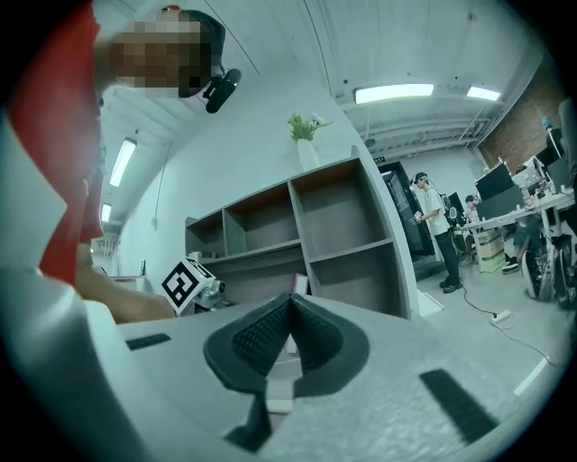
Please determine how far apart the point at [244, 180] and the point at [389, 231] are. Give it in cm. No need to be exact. Approximately 71 centimeters.
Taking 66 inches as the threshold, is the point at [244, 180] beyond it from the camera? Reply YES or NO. NO
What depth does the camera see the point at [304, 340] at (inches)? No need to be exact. Approximately 3 inches.
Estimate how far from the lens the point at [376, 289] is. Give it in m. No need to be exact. Close to 0.41 meters.
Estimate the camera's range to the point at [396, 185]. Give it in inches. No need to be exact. Looks like 113 inches.
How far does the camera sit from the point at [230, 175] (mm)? 771 millimeters or so.
